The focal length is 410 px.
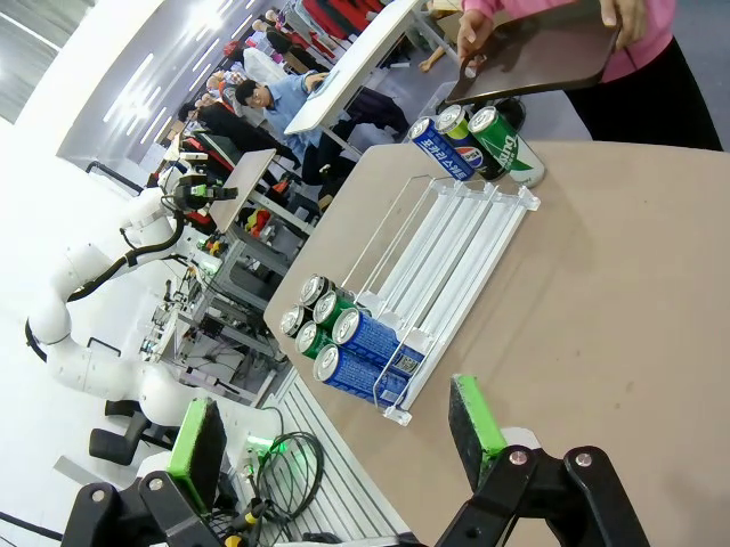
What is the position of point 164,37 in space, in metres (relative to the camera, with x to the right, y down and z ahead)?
(-2.334, -2.858, 3.812)

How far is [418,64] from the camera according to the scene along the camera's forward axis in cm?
384.8

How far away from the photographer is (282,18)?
4.206 metres

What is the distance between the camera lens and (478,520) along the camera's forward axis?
7.6 cm

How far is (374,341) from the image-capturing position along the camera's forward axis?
0.529m

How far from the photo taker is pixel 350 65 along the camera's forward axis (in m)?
2.103

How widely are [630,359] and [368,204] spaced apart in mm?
732

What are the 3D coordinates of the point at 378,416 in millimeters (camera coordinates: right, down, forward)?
(19, 204, 613)

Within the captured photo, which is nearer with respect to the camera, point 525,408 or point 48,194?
point 525,408

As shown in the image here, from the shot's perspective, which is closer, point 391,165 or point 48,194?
point 391,165

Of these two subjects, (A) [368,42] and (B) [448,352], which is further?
(A) [368,42]

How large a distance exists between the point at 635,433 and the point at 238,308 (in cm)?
304.5

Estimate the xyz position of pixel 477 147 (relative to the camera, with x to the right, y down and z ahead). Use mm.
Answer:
(177, -215, 619)

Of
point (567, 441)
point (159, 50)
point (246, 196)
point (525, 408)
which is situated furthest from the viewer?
point (159, 50)

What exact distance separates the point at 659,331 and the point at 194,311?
9.209 feet

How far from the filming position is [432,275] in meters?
0.665

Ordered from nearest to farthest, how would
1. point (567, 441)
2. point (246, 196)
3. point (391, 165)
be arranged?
point (567, 441) → point (391, 165) → point (246, 196)

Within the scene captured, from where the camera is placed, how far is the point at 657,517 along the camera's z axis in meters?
0.261

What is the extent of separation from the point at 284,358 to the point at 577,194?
2.646 m

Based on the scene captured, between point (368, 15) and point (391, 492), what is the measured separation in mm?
4545

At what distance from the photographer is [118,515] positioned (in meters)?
0.078

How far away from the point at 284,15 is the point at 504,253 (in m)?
4.804

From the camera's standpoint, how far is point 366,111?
3071 millimetres
